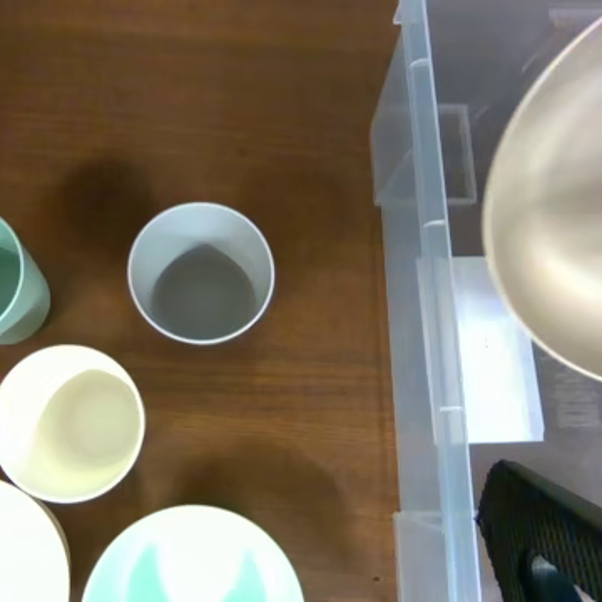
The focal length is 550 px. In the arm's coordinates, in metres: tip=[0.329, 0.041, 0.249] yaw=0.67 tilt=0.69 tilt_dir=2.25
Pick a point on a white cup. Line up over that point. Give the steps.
White cup: at (199, 265)
Going straight down, the gripper lands at: (228, 450)
Offset right in the picture ~ -0.020 m
Offset up in the picture ~ 0.121 m
Picture right, in the arm's axes = (cos(yaw), sin(yaw)) = (cos(0.67), sin(0.67)) = (0.784, 0.621)
Picture up, in the arm's axes = (-sin(yaw), cos(yaw)) = (-0.621, 0.784)
Move = offset right * picture right + offset up * picture up = -0.020 * (0.784, 0.621) + 0.121 * (-0.621, 0.784) = (-0.091, 0.082) m
Target = tip + move = (0.329, 0.041) + (-0.091, 0.082) = (0.238, 0.123) m
Length of the move = sqrt((-0.091)**2 + 0.082**2) = 0.122 m
Already lined up (within 0.02 m)? 0.122 >= 0.02, so no
